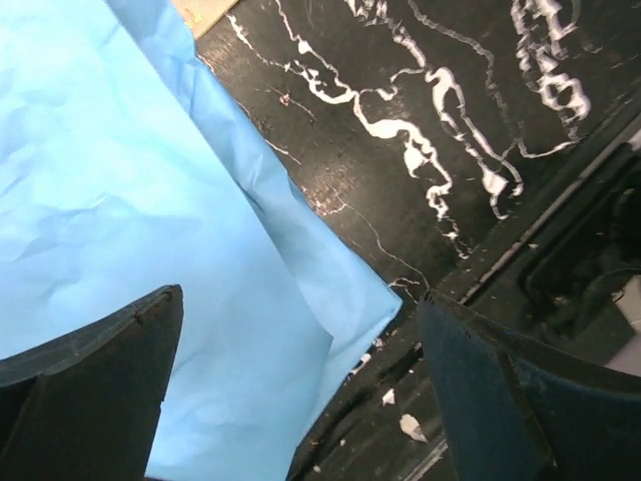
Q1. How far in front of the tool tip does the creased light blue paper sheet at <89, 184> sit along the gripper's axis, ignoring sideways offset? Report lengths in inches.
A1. The creased light blue paper sheet at <89, 184> is 2.8 inches ahead.

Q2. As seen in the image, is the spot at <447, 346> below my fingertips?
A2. Yes.

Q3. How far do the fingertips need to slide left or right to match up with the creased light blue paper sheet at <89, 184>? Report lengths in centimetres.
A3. It comes to 10.0 centimetres to the left.

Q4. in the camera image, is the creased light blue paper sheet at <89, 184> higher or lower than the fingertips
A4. In the camera image, the creased light blue paper sheet at <89, 184> appears higher than the fingertips.

